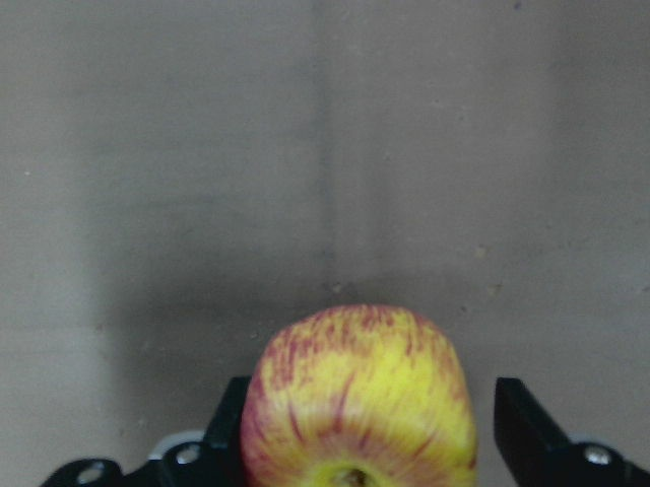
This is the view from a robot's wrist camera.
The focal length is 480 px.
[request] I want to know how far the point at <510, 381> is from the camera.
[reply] Depth: 5.1 inches.
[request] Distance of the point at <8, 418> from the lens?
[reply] 7.1 inches from the camera.
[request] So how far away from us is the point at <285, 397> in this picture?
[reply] I'd estimate 4.3 inches.
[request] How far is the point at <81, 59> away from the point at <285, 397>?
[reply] Approximately 5.1 inches.
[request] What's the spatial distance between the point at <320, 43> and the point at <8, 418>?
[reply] Estimated: 7.1 inches.
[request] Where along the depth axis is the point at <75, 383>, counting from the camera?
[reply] 7.0 inches or so.
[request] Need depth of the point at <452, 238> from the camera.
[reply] Around 6.3 inches.
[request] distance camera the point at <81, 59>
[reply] It's about 6.1 inches away.
